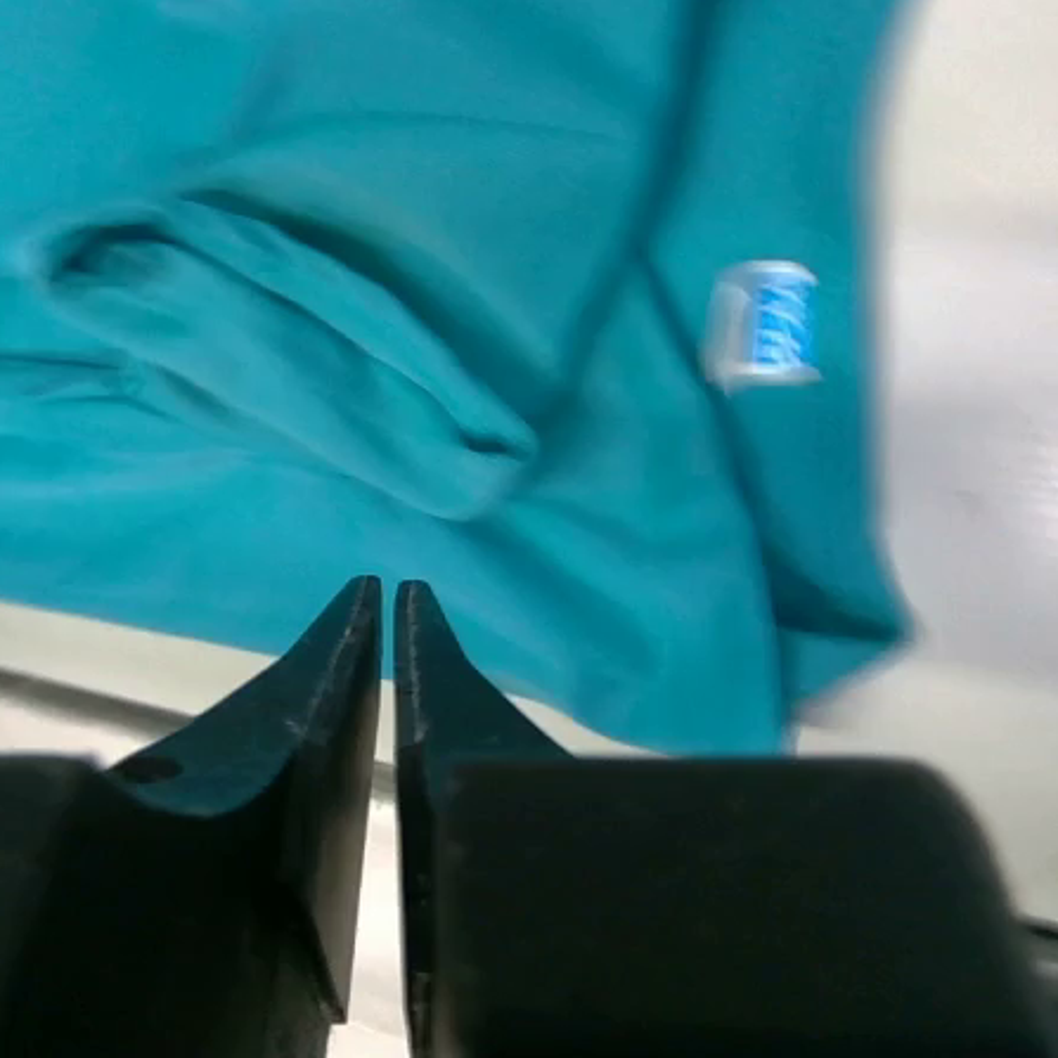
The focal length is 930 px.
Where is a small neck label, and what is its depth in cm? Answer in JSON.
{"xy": [758, 325], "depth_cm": 20.8}
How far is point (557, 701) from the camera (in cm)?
26.8
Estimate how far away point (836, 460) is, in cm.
21.3
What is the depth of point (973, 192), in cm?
18.1
